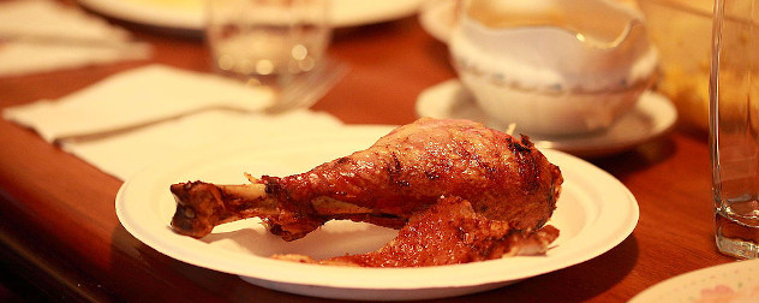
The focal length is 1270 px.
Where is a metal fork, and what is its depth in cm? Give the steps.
Pixel: (309, 87)
Opposite edges: (267, 112), (345, 64)
Size in the image = √((345 - 267)² + (112 - 64)²) = 92 px
True size ≈ 6.5 cm
Depth = focal length · true size / size in the image = 1270 · 6.5 / 92 = 89.7 cm
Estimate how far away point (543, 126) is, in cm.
76.2
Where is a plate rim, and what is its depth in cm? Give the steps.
Pixel: (386, 275)
Opposite edges: (130, 232), (631, 232)
Size in the image = 631 - 130 = 501 px
True size ≈ 22.3 cm
Depth = focal length · true size / size in the image = 1270 · 22.3 / 501 = 56.5 cm
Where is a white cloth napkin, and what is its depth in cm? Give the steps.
Pixel: (193, 138)
Opposite edges: (64, 148), (333, 117)
Size in the image = √((333 - 64)² + (148 - 117)²) = 271 px
True size ≈ 17.0 cm
Depth = focal length · true size / size in the image = 1270 · 17.0 / 271 = 79.7 cm
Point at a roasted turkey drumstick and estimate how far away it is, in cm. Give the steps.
Pixel: (387, 183)
Opposite edges: (178, 208), (553, 165)
Size in the image = √((553 - 178)² + (208 - 165)²) = 377 px
True size ≈ 18.1 cm
Depth = focal length · true size / size in the image = 1270 · 18.1 / 377 = 61.0 cm
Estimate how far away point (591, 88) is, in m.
0.74
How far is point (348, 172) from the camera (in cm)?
60.4
